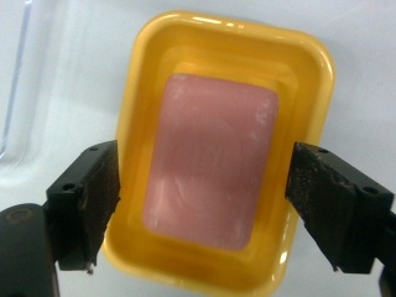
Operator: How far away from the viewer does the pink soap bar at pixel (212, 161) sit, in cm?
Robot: It's about 12.0 cm away.
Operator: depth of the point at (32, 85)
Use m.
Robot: The point at (32, 85) sits about 0.161 m away.
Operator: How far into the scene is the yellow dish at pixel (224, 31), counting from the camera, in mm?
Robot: I'd say 121 mm.
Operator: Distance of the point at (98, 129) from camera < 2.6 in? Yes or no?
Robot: no
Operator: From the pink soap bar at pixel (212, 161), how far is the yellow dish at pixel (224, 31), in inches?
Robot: ~2.3 in
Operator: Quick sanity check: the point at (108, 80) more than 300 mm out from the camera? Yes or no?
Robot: no
